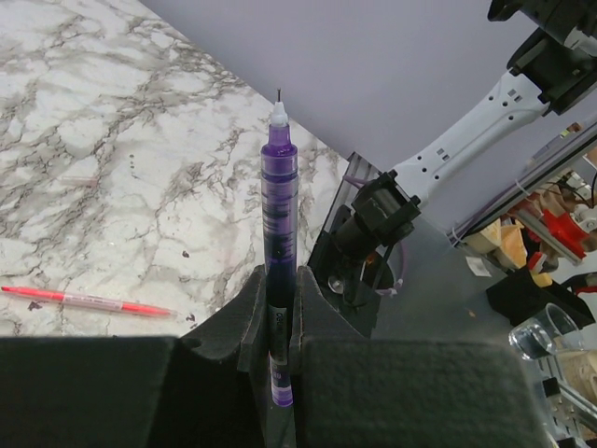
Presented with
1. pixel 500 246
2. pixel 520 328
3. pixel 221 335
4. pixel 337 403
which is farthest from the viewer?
pixel 500 246

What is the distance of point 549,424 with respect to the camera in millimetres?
611

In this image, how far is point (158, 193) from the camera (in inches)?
17.93

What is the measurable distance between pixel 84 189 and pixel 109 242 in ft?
0.236

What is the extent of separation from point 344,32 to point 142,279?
0.576 m

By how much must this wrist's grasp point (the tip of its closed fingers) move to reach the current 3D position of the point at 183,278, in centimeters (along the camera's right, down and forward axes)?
(-12.4, 3.6, 25.4)

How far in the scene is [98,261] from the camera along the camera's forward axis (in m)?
0.362

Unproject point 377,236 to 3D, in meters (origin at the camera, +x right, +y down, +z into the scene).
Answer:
(0.105, 0.011, 0.507)

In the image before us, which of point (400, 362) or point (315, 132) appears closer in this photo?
point (400, 362)

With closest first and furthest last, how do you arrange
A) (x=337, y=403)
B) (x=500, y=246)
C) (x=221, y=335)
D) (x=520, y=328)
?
1. (x=337, y=403)
2. (x=221, y=335)
3. (x=520, y=328)
4. (x=500, y=246)

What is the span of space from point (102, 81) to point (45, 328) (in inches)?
14.79

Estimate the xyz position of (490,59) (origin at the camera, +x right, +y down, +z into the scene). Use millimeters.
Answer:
(331, -297, 635)

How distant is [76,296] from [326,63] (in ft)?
2.006

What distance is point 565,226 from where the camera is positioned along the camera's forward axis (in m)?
1.276

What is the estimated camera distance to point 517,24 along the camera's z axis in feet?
1.964

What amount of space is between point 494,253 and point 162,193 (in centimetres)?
77.6

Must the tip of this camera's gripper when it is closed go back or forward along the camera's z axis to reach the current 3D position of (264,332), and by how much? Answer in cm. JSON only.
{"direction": "back", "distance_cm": 6.1}

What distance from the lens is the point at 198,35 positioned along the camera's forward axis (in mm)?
758

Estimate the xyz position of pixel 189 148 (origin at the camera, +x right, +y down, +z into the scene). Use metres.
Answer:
(-0.165, -0.118, 0.540)

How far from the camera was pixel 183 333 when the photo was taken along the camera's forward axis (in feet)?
1.200

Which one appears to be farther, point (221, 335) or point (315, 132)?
point (315, 132)

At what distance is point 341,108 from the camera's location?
0.764 metres

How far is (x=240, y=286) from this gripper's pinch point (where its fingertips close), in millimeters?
301

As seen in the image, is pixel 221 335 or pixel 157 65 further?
pixel 157 65

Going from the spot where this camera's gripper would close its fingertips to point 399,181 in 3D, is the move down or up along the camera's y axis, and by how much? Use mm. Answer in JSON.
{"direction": "up", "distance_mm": 81}

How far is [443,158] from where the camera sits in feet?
1.514

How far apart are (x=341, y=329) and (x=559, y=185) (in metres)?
1.480
